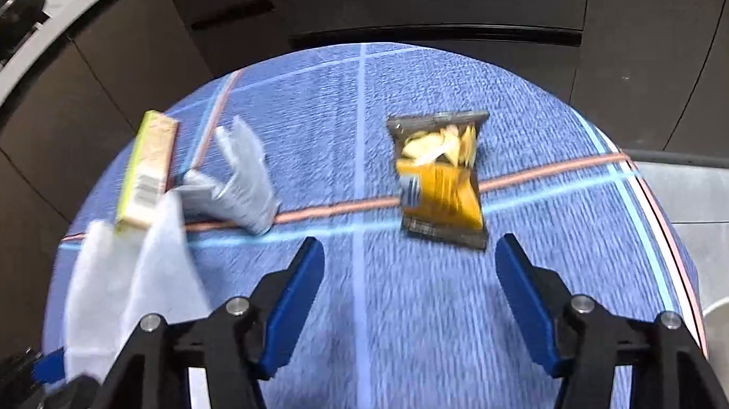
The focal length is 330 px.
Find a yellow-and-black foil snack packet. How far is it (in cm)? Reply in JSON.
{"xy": [435, 146], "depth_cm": 14.9}
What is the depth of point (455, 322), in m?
0.131
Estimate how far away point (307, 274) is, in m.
0.097
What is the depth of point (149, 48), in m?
0.626
